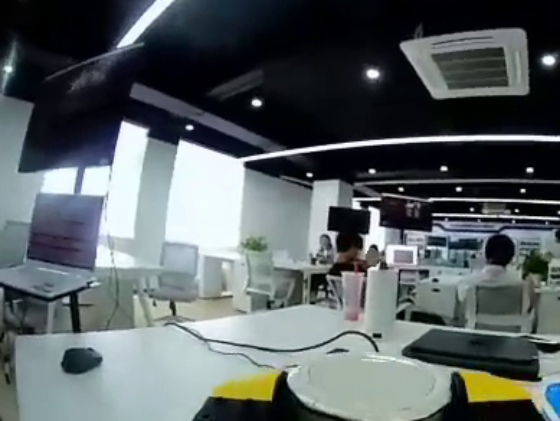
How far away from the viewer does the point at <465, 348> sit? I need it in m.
~0.59 m

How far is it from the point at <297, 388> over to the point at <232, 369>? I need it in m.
~0.56 m

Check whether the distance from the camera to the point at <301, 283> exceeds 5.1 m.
no

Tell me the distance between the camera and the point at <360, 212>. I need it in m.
~4.03 m

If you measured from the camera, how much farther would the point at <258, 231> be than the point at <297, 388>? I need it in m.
~6.06 m

